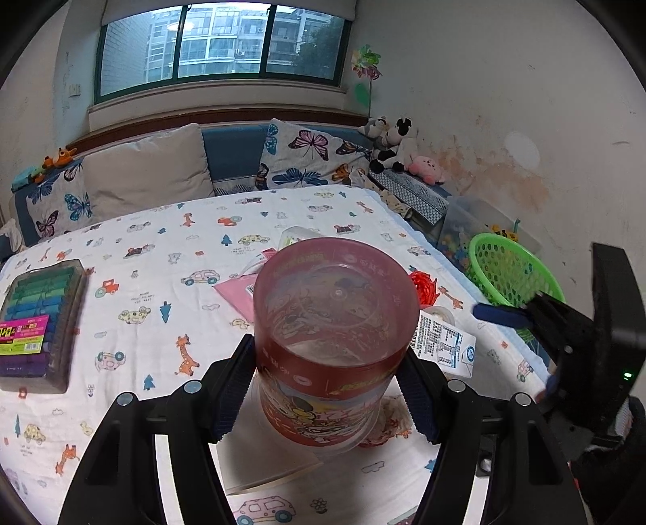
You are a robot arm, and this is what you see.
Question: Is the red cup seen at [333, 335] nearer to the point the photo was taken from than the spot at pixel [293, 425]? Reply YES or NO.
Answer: YES.

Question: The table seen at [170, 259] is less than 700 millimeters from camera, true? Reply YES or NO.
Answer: YES.

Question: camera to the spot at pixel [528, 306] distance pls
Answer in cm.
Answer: 16.0 centimeters.

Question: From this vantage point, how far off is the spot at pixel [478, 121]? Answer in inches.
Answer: 34.2 inches.

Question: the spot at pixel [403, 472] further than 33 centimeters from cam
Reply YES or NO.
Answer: NO.

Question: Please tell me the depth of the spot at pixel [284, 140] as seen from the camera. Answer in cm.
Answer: 105.0 centimeters.

